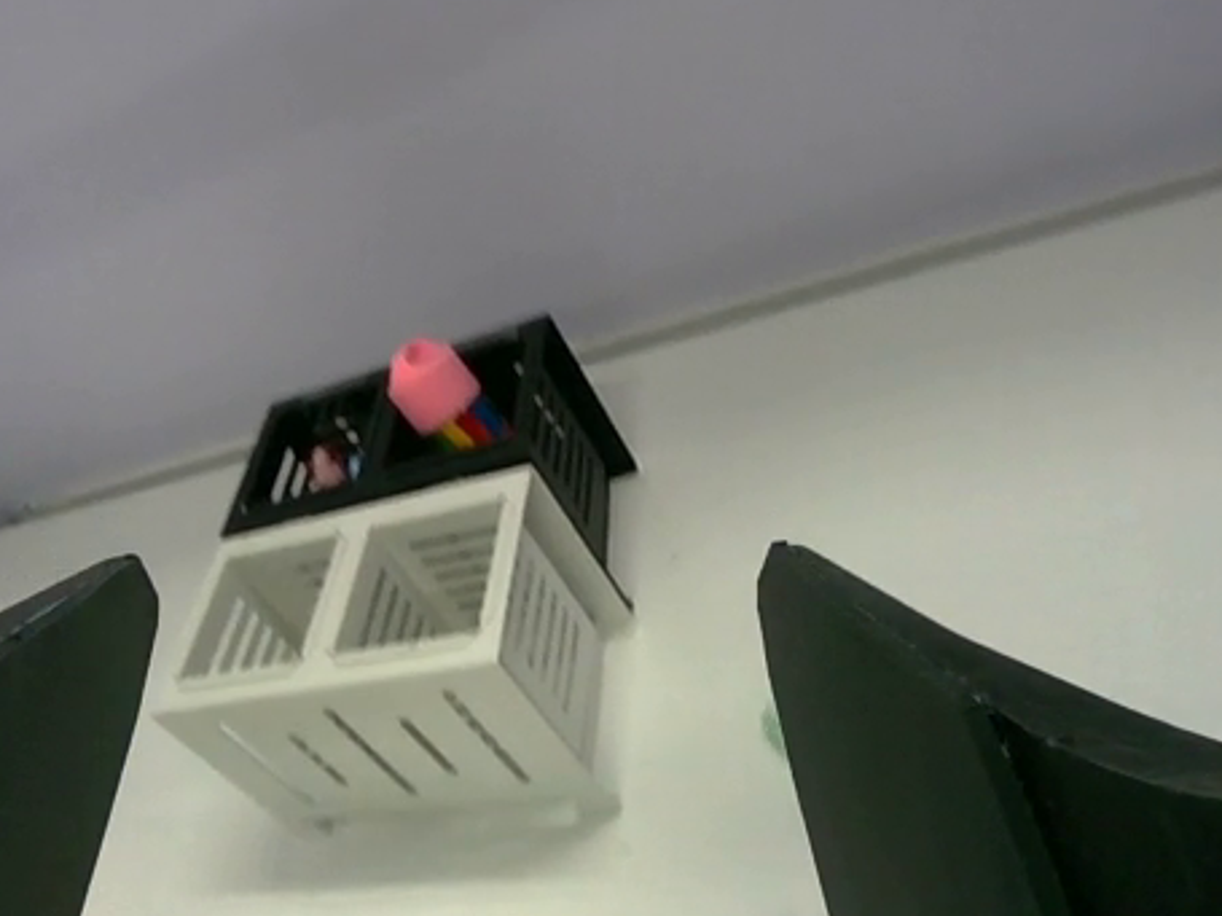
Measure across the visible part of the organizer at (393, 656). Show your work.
Actual size: about 15.6 cm
Opposite edges: (383, 500), (399, 813)
Size in pixels = sqrt((399 - 383)^2 + (813 - 500)^2) = 313 px
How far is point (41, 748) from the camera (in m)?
0.11
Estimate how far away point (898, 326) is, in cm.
62.4
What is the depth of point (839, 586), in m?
0.12
